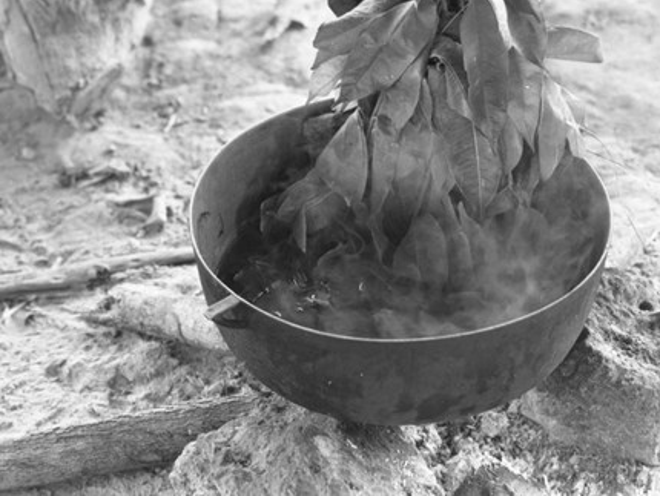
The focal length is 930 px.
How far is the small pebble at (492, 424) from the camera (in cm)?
230.9
